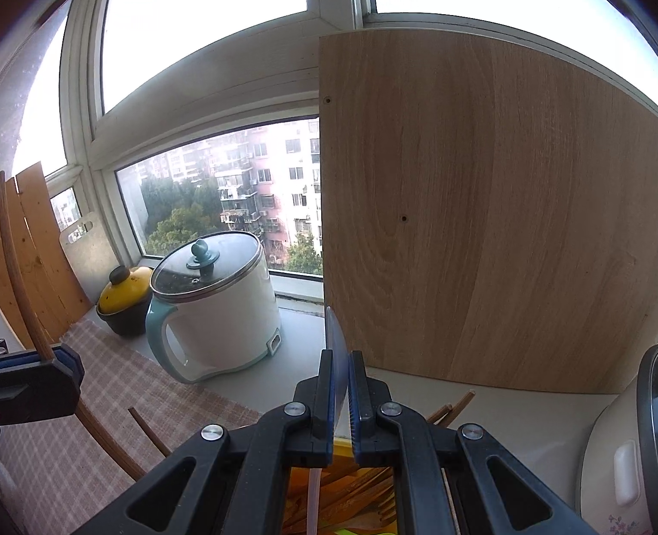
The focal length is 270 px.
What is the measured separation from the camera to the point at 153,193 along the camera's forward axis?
0.536 metres

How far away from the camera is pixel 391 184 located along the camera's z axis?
246 mm

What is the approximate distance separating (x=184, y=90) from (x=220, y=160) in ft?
0.519

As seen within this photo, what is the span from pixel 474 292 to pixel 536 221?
0.104m

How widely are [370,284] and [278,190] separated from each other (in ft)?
0.789

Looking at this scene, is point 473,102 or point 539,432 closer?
point 473,102

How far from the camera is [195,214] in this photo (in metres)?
0.526

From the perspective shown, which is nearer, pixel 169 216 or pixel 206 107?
pixel 206 107

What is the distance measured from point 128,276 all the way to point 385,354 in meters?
0.499

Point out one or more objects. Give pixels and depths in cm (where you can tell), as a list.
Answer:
- thin translucent grey utensil [334,333]: 12.1 cm
- yellow container [339,444]
- rice cooker [627,462]

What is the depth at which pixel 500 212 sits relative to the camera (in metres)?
0.214

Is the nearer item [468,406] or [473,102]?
[473,102]

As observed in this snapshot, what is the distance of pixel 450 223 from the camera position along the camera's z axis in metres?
0.238

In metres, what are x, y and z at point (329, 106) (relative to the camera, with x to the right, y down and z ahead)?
(-0.001, -0.165, 0.236)

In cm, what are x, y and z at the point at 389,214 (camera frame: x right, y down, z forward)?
(6.1, -5.3, 25.9)

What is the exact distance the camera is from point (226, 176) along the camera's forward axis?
0.448m

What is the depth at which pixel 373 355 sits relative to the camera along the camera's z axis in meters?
0.338

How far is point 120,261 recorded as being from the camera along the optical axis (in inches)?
24.17
